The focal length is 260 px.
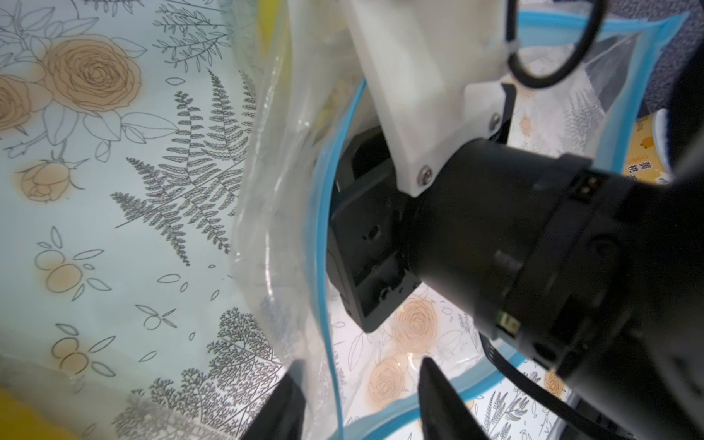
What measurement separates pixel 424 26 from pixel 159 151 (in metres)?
0.148

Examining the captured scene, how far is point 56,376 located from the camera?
11.9 cm

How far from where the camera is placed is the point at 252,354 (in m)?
0.148

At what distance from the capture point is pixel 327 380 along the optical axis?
0.512ft

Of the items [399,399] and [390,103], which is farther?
[399,399]

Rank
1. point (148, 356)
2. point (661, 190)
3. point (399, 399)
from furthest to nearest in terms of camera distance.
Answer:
point (399, 399), point (148, 356), point (661, 190)

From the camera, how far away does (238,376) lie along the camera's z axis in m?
0.144

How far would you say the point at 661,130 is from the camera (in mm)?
258

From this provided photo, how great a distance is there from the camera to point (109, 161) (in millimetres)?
138

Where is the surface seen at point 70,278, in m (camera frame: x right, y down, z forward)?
(-0.132, 0.026, 0.126)

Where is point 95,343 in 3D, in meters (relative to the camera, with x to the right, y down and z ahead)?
(-0.120, 0.054, 0.125)

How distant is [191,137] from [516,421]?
12.12 inches

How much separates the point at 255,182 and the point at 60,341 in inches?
4.37

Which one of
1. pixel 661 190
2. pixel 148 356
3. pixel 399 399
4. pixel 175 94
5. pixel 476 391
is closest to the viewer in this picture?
pixel 661 190

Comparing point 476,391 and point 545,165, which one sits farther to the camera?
point 476,391

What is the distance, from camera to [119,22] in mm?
150

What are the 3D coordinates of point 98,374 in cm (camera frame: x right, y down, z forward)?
(-11.8, 6.7, 12.4)

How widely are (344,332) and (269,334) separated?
0.153 feet

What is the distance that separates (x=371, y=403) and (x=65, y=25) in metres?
0.263

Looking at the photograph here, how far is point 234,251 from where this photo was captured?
0.153 meters

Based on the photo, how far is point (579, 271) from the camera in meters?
0.063

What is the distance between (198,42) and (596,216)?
0.691ft

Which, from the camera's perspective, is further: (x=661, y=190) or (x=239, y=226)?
(x=239, y=226)
